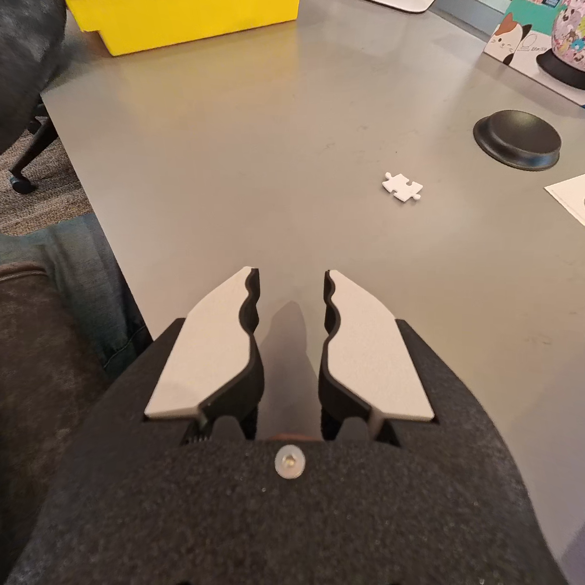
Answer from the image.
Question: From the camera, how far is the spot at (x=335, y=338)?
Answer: about 83 millimeters

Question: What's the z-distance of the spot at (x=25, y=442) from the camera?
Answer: about 169 millimeters

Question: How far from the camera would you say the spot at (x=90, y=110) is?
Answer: about 254 millimeters

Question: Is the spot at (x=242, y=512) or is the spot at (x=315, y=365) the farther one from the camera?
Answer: the spot at (x=315, y=365)

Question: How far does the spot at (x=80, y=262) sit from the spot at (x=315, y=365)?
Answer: about 303 millimeters

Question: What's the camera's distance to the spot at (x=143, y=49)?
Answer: about 303 millimeters

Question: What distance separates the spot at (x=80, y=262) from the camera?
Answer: about 288 millimeters

